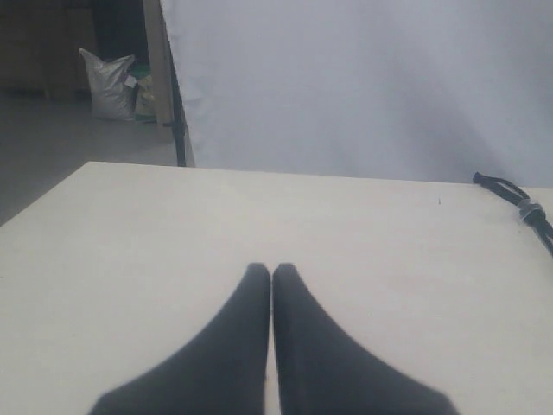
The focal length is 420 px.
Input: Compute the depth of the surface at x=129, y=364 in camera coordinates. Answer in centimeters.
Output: approximately 33.2 centimeters
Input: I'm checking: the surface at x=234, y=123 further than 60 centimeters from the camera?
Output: yes
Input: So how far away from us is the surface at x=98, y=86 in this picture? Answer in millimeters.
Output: approximately 2638 millimeters
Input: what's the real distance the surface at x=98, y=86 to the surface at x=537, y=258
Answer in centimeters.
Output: approximately 264.9 centimeters
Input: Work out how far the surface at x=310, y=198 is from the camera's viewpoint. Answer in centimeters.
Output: approximately 61.3 centimeters
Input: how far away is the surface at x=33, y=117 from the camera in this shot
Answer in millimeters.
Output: approximately 2730 millimeters
